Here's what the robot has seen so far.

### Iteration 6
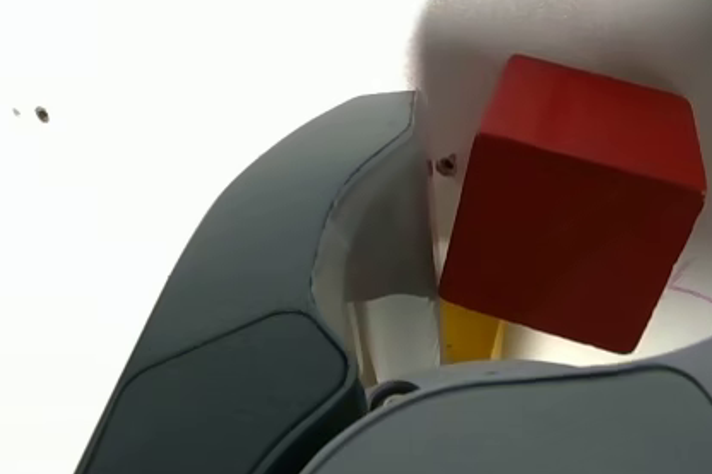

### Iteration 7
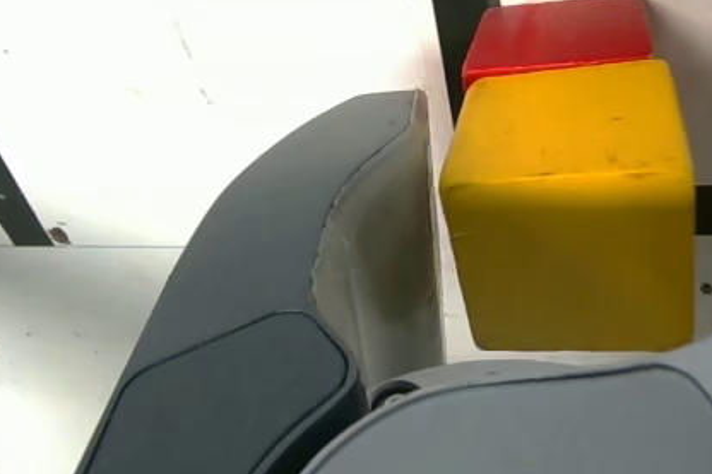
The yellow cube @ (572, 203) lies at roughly 4.2 inches from the camera.
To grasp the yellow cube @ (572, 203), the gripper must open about 1.6 inches.
